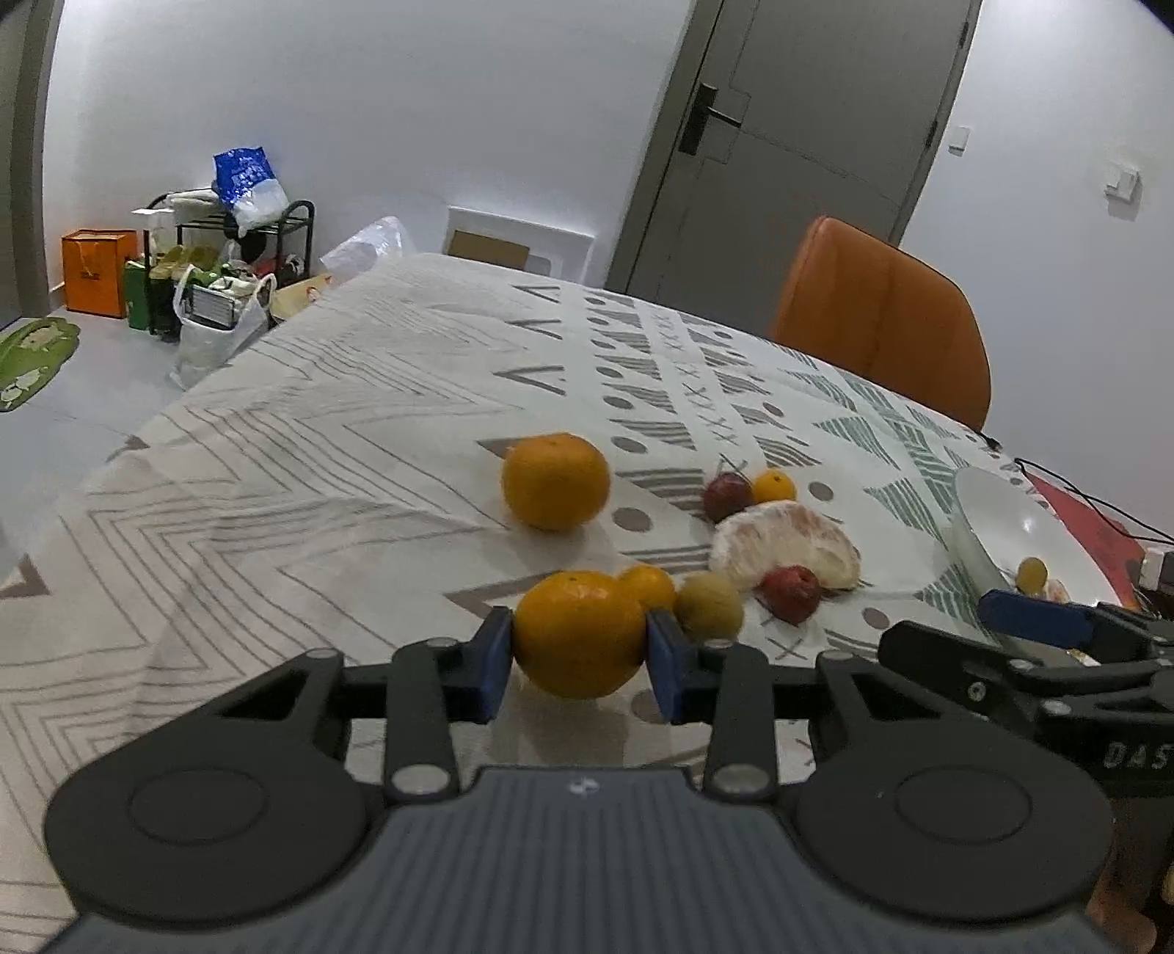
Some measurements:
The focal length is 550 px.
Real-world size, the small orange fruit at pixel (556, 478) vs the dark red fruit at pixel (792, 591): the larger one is the small orange fruit.
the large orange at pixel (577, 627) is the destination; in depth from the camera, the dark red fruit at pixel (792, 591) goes closer
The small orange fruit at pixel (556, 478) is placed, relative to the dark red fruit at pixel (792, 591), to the left in this shot.
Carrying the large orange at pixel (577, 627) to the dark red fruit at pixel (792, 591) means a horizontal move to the right in the frame.
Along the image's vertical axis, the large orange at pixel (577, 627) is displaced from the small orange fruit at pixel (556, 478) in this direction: down.
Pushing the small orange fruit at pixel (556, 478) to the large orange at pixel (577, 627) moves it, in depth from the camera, closer
